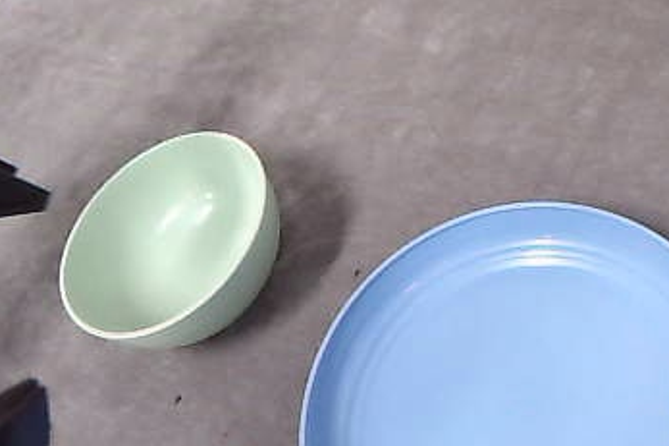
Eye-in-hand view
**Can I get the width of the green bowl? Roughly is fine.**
around 13 centimeters

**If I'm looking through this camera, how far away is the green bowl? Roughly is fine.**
around 56 centimeters

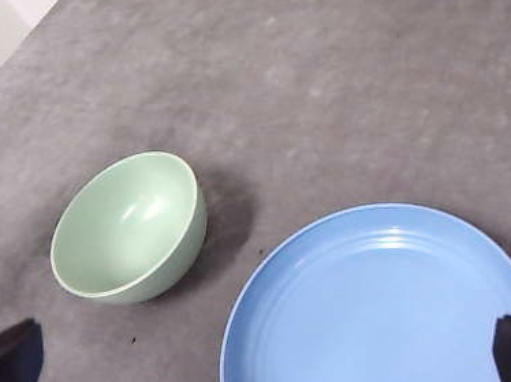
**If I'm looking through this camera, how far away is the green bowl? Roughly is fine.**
around 56 centimeters

